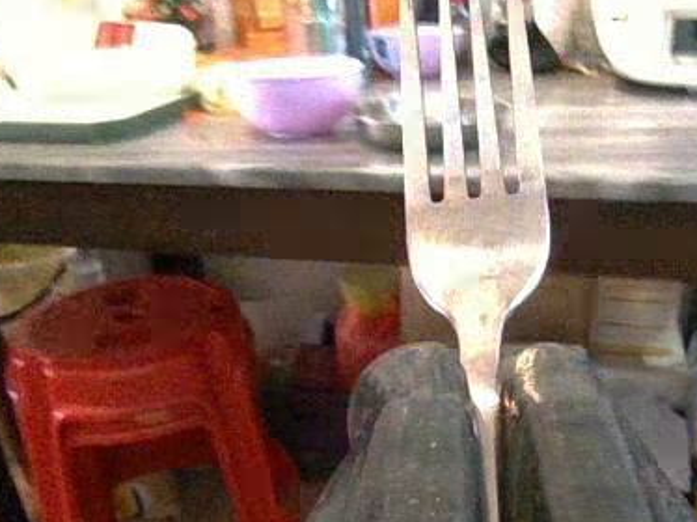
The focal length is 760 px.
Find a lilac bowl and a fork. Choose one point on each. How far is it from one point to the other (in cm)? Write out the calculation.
Lilac bowl: pixel (297, 97), depth ≈ 71.3 cm
Fork: pixel (476, 247), depth ≈ 11.5 cm
Difference in the image plane ≈ 26.9 cm
Depth difference = 71.3 - 11.5 = 59.8 cm
Distance = sqrt(difference in the image plane^2 + depth difference^2) = sqrt(26.9^2 + 59.8^2) = 65.6 cm
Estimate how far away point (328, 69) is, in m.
0.770
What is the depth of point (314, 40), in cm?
92.9
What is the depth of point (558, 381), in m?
0.089
